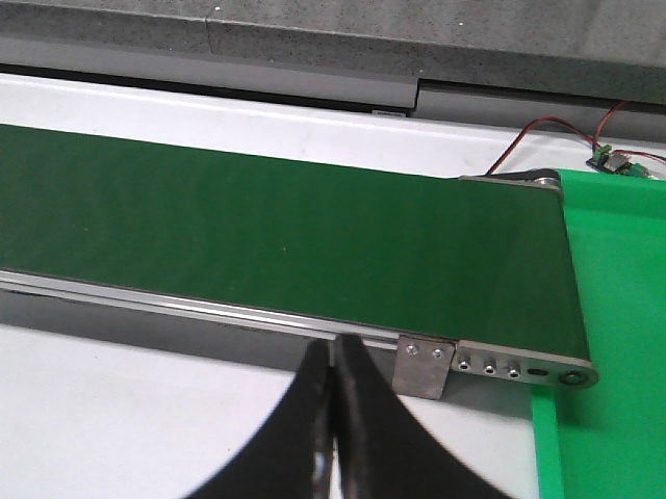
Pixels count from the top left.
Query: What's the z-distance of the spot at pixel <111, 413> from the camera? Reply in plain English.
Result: Its depth is about 343 mm.
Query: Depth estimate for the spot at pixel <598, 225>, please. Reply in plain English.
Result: 464 mm, roughly.
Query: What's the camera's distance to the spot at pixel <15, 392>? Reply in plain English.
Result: Somewhere near 352 mm.
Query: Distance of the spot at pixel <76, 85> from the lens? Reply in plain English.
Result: That's 619 mm.
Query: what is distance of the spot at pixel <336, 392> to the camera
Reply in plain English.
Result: The spot at pixel <336, 392> sits about 88 mm away.
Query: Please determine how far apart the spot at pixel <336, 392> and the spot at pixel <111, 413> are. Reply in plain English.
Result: About 307 mm apart.
